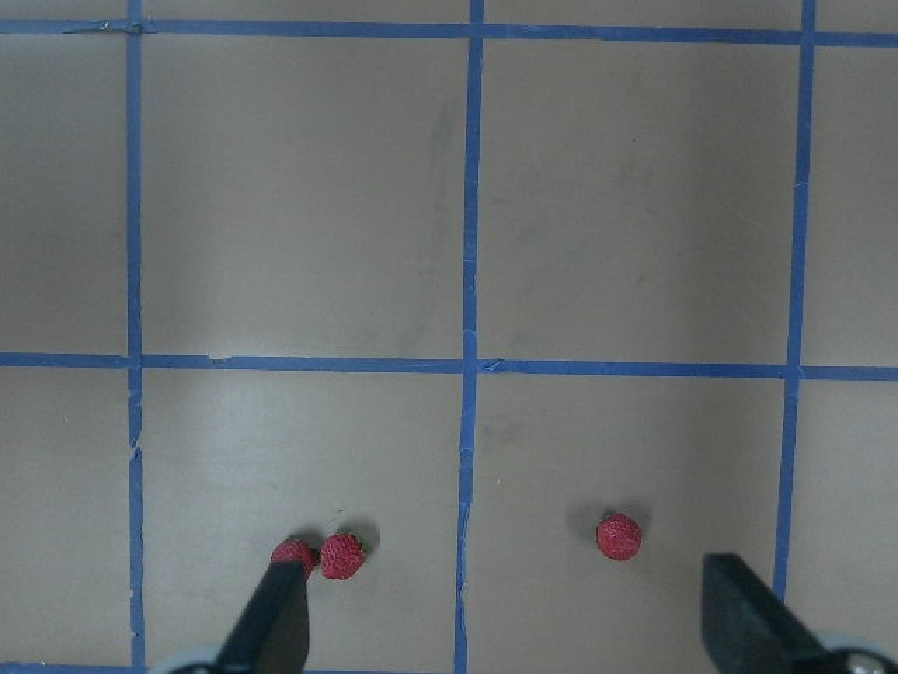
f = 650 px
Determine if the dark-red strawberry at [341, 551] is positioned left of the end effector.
yes

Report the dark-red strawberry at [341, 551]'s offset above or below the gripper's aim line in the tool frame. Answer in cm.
down by 12.0 centimeters

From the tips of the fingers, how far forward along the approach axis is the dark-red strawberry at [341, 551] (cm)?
28.2 centimeters

